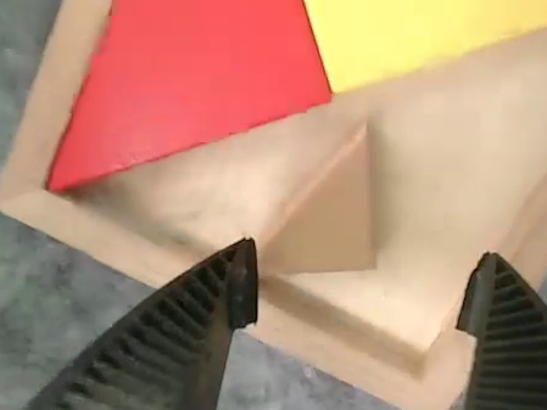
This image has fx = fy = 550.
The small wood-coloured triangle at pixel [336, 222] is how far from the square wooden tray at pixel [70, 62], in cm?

7 cm

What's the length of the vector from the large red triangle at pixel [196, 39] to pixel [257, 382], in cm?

9 cm

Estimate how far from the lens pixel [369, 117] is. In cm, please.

12 cm

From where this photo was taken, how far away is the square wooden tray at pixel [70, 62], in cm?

12 cm

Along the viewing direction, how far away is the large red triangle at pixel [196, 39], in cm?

12 cm

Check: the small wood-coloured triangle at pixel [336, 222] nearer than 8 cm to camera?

Nope

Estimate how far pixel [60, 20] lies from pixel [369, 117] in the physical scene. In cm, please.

7 cm

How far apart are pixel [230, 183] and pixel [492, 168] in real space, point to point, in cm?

6 cm

